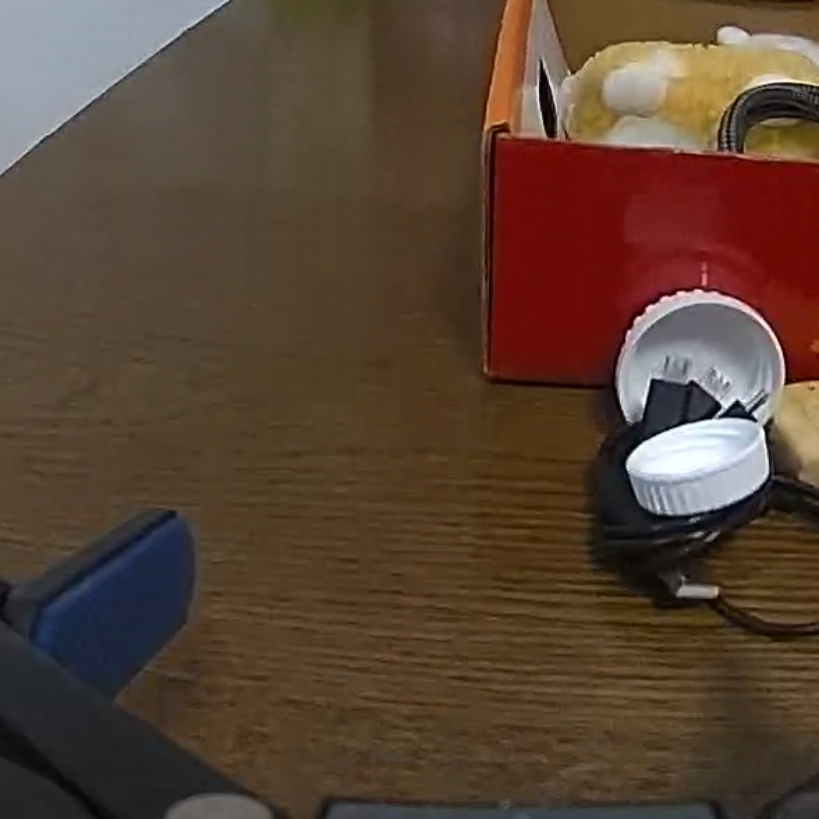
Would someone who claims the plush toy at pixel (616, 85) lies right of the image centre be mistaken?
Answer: no
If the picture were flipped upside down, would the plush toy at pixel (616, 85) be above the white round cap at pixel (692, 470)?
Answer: no
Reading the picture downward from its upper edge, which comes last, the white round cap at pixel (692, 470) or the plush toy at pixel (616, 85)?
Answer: the white round cap
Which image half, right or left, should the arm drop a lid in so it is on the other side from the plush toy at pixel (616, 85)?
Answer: left
